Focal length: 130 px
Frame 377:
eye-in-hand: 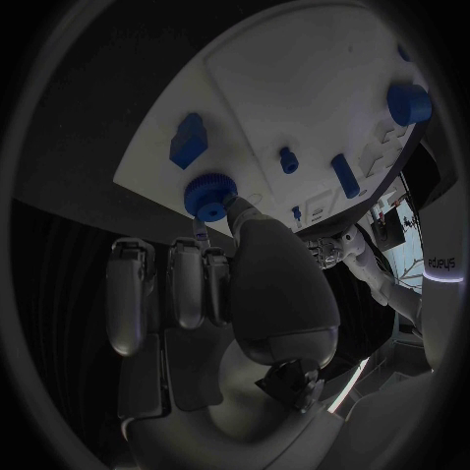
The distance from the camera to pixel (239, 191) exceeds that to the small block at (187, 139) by 9 cm.
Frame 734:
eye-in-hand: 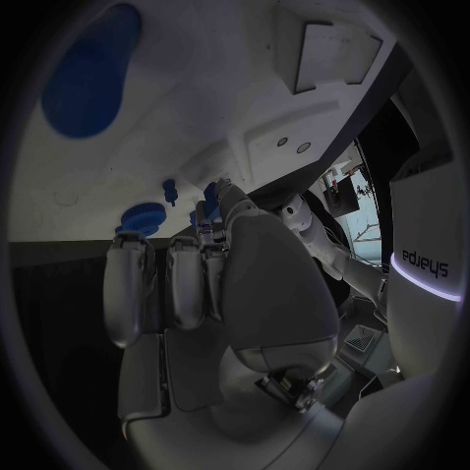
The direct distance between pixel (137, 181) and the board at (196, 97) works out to 8 cm.
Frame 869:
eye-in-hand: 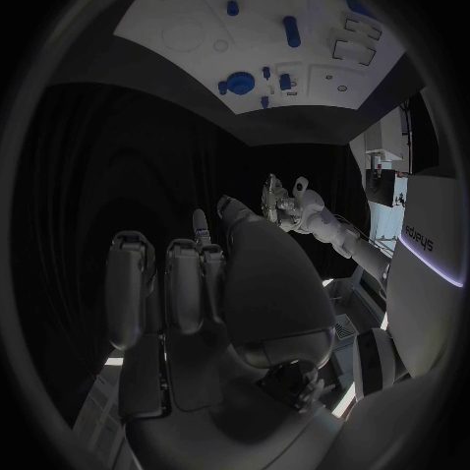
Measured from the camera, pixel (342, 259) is 119 cm away.
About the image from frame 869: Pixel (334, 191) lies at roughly 102 cm from the camera.
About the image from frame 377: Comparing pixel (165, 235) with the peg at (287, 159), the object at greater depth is pixel (165, 235).
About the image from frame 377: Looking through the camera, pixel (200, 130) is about 7 cm away.
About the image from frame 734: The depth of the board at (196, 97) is 6 cm.
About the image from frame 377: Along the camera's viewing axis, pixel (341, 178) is 10 cm out.
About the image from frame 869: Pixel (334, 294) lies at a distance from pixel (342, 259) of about 189 cm.
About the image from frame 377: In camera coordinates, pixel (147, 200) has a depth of 14 cm.
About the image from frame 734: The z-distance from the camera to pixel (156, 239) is 31 cm.
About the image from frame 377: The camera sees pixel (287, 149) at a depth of 9 cm.
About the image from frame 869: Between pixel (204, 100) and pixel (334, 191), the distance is 126 cm.
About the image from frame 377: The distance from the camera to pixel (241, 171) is 13 cm.
